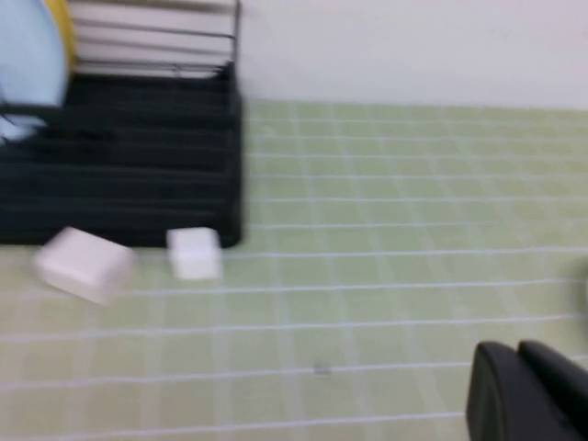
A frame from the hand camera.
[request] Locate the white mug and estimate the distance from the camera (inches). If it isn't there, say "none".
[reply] none
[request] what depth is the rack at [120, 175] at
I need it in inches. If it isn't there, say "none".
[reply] 20.7 in
